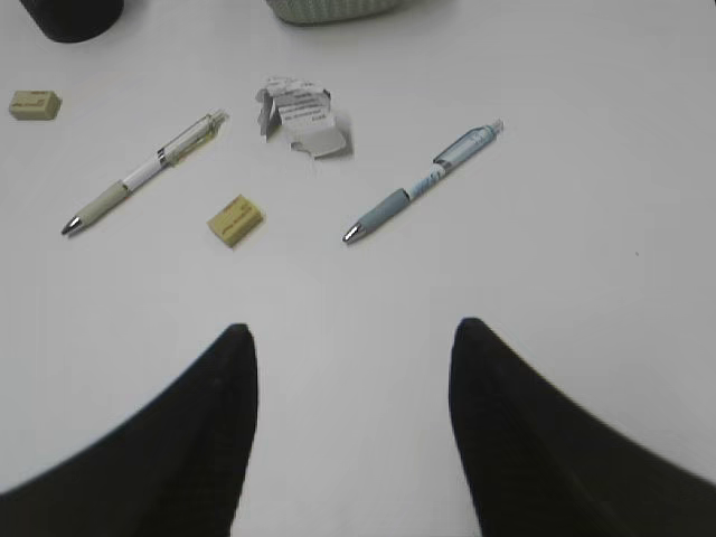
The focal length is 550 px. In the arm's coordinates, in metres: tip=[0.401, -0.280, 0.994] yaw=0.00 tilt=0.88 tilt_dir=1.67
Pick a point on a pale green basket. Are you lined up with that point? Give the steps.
Pale green basket: pixel (294, 16)
Going straight down, the gripper lands at: (394, 453)
Offset right in the image ~ -0.065 m
Offset up in the image ~ 0.338 m
Image right, in the arm's axes = (cos(yaw), sin(yaw)) = (cos(0.00), sin(0.00)) = (1.000, 0.000)
Image up, in the arm's axes = (-sin(yaw), cos(yaw)) = (0.000, 1.000)
Move = offset right * image right + offset up * image up = -0.065 * (1.000, 0.000) + 0.338 * (0.000, 1.000) = (-0.065, 0.338) m
New position = tip + move = (0.401, -0.280) + (-0.065, 0.338) = (0.336, 0.058) m
Length of the move = sqrt((-0.065)**2 + 0.338**2) = 0.344 m
Lined up (within 0.02 m)? 0.344 >= 0.02, so no
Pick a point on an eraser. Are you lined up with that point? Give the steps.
Eraser: pixel (239, 217)
Going straight down, the gripper lands at: (394, 453)
Offset right in the image ~ -0.098 m
Offset up in the image ~ 0.153 m
Image right, in the arm's axes = (cos(yaw), sin(yaw)) = (cos(0.00), sin(0.00)) = (1.000, 0.000)
Image up, in the arm's axes = (-sin(yaw), cos(yaw)) = (0.000, 1.000)
Move = offset right * image right + offset up * image up = -0.098 * (1.000, 0.000) + 0.153 * (0.000, 1.000) = (-0.098, 0.153) m
New position = tip + move = (0.401, -0.280) + (-0.098, 0.153) = (0.303, -0.127) m
Length of the move = sqrt((-0.098)**2 + 0.153**2) = 0.182 m
Lined up (within 0.02 m)? 0.182 >= 0.02, so no
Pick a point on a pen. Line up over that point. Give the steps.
Pen: pixel (476, 139)
Going straight down, the gripper lands at: (394, 453)
Offset right in the image ~ 0.068 m
Offset up in the image ~ 0.207 m
Image right, in the arm's axes = (cos(yaw), sin(yaw)) = (cos(0.00), sin(0.00)) = (1.000, 0.000)
Image up, in the arm's axes = (-sin(yaw), cos(yaw)) = (0.000, 1.000)
Move = offset right * image right + offset up * image up = 0.068 * (1.000, 0.000) + 0.207 * (0.000, 1.000) = (0.068, 0.207) m
New position = tip + move = (0.401, -0.280) + (0.068, 0.207) = (0.469, -0.073) m
Length of the move = sqrt(0.068**2 + 0.207**2) = 0.218 m
Already lined up (within 0.02 m)? 0.218 >= 0.02, so no
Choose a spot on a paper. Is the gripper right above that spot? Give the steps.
Paper: pixel (302, 101)
Going straight down, the gripper lands at: (394, 453)
Offset right in the image ~ -0.052 m
Offset up in the image ~ 0.231 m
Image right, in the arm's axes = (cos(yaw), sin(yaw)) = (cos(0.00), sin(0.00)) = (1.000, 0.000)
Image up, in the arm's axes = (-sin(yaw), cos(yaw)) = (0.000, 1.000)
Move = offset right * image right + offset up * image up = -0.052 * (1.000, 0.000) + 0.231 * (0.000, 1.000) = (-0.052, 0.231) m
New position = tip + move = (0.401, -0.280) + (-0.052, 0.231) = (0.349, -0.049) m
Length of the move = sqrt((-0.052)**2 + 0.231**2) = 0.237 m
Lined up (within 0.02 m)? 0.237 >= 0.02, so no
